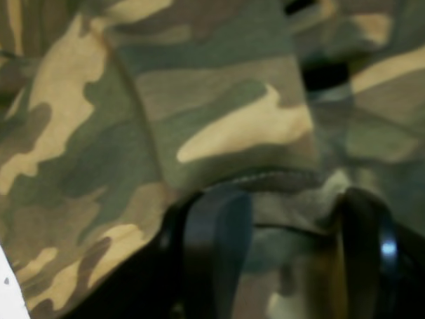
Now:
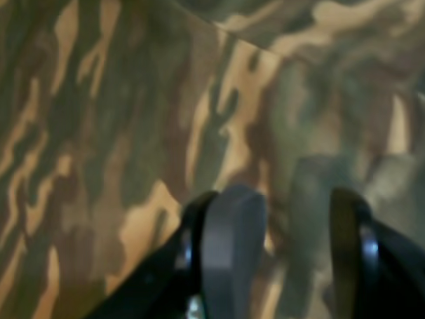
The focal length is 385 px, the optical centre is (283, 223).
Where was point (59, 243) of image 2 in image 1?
out of view
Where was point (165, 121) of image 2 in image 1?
out of view
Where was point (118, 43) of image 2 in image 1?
out of view
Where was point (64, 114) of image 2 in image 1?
out of view
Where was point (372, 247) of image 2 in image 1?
on the gripper
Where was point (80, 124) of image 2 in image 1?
out of view
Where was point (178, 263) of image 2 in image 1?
on the gripper
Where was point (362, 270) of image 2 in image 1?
on the gripper
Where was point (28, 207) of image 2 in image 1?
out of view
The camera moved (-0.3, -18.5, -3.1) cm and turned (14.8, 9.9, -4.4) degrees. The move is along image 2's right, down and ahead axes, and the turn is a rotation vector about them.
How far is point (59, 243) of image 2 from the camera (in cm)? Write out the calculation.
Match in image 1: out of view, so can't triangulate
Depth: about 20.3 cm
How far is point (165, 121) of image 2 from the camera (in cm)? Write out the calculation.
Match in image 1: out of view, so can't triangulate
Depth: about 19.7 cm
